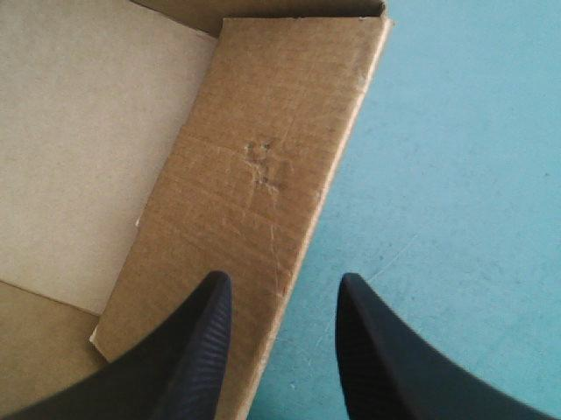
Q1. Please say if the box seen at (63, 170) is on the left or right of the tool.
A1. left

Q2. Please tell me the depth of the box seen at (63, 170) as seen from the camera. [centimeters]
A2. 24.8

